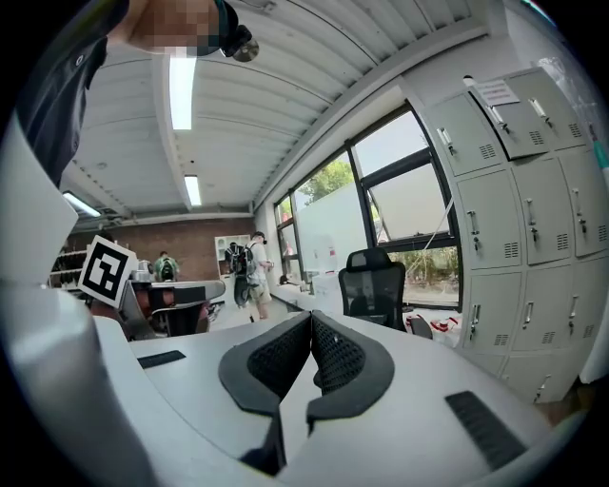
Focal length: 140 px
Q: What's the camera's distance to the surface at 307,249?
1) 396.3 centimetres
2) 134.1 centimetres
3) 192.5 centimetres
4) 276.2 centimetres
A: 4
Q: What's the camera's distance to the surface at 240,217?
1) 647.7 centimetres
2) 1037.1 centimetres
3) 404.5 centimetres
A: 3
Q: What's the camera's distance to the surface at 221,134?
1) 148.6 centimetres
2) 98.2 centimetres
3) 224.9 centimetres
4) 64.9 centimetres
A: 1
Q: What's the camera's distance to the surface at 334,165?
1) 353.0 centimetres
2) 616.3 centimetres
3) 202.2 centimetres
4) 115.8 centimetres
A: 3
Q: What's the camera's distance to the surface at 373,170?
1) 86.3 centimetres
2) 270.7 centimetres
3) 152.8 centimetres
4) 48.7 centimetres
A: 3
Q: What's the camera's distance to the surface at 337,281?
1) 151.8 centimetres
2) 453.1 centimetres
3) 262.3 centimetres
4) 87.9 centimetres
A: 1
